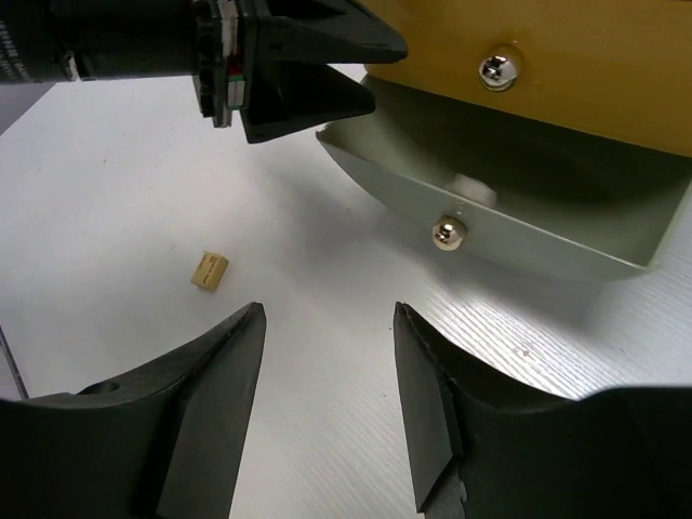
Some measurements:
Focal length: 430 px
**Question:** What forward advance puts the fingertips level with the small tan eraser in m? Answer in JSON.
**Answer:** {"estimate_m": 0.161}

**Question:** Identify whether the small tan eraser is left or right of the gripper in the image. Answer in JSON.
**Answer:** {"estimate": "left"}

